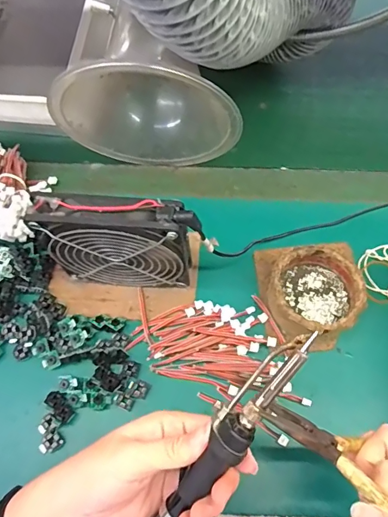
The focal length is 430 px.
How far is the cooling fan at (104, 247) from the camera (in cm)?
37.4
